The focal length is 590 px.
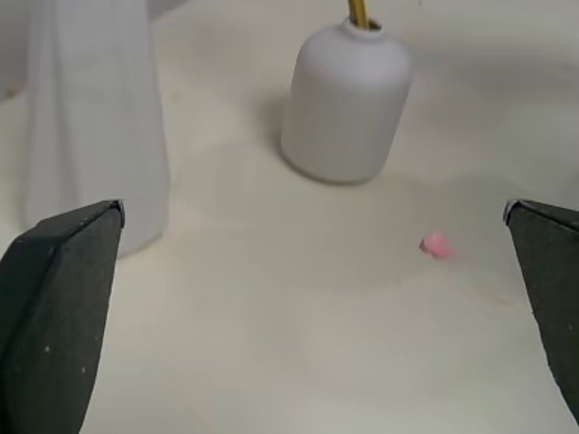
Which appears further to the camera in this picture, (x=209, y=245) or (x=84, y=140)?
(x=209, y=245)

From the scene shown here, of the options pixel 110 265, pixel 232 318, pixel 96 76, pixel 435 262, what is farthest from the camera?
pixel 435 262

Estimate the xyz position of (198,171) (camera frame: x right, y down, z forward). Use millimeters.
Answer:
(-55, -28, 354)

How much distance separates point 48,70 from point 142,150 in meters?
0.053

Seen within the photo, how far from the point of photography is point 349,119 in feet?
1.088

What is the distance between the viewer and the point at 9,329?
6.3cm

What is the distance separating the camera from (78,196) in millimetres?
261

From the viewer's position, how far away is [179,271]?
29.6 cm

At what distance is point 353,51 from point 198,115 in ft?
0.413

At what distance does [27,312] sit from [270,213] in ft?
0.900

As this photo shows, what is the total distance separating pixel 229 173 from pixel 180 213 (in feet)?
0.154

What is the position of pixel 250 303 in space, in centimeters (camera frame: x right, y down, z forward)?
(-1.9, 4.2, 29.0)

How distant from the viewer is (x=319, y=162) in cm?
35.3

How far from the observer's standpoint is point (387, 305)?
30.4 cm

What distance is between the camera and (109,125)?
9.63 inches

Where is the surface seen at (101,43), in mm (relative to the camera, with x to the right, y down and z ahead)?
(-74, -68, 225)

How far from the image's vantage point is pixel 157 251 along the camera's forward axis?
0.993 feet

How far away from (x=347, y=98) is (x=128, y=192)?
0.131m

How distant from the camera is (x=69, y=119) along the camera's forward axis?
239 millimetres

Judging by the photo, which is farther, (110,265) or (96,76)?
(96,76)

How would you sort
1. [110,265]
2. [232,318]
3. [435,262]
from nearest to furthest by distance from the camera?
[110,265], [232,318], [435,262]

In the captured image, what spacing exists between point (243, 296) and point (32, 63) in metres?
0.145

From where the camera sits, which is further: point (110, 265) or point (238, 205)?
point (238, 205)
